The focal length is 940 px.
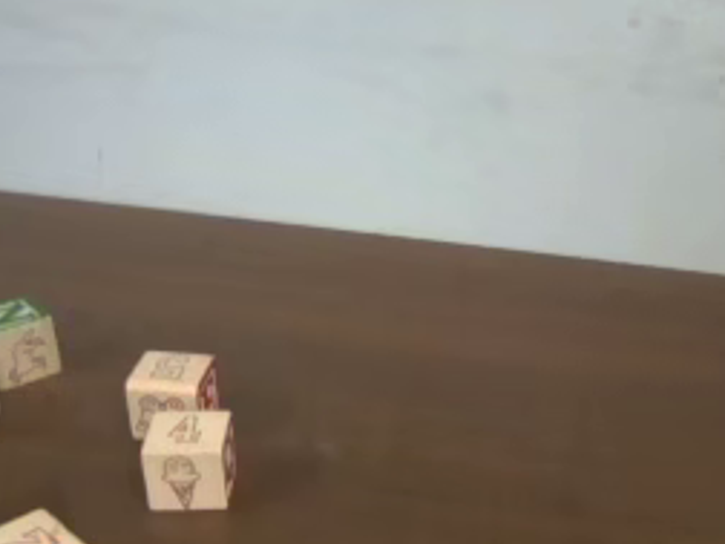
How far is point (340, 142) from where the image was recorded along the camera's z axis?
2.076 ft

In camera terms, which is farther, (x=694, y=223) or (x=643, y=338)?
(x=694, y=223)

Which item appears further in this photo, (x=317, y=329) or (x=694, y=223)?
(x=694, y=223)

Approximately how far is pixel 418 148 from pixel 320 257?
0.312 ft

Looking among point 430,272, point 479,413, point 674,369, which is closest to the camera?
point 479,413

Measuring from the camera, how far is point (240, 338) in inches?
20.52

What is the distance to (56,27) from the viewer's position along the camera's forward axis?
2.132 feet

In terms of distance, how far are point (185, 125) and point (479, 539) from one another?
38.7 centimetres

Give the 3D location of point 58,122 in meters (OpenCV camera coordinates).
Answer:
(-0.197, -0.097, 0.679)

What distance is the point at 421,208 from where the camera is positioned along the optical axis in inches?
25.06

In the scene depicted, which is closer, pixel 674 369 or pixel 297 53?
pixel 674 369

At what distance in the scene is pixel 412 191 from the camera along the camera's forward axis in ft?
2.08

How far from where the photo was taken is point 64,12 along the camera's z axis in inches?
25.38

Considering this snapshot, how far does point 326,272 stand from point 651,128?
0.22 metres

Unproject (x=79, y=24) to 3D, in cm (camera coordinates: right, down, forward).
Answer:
(-17.4, -15.4, 64.6)

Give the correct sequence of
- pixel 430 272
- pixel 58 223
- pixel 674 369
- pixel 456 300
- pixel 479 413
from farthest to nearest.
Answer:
pixel 58 223, pixel 430 272, pixel 456 300, pixel 674 369, pixel 479 413

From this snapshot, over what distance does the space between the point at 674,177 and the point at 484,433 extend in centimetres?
24.7

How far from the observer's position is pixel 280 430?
43.9cm

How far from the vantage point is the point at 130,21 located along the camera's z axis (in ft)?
2.09

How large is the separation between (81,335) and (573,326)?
26.9 centimetres

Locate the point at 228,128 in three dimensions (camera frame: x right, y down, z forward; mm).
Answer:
(-84, -93, 649)

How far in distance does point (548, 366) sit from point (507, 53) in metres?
0.20

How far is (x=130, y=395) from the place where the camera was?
1.375 ft
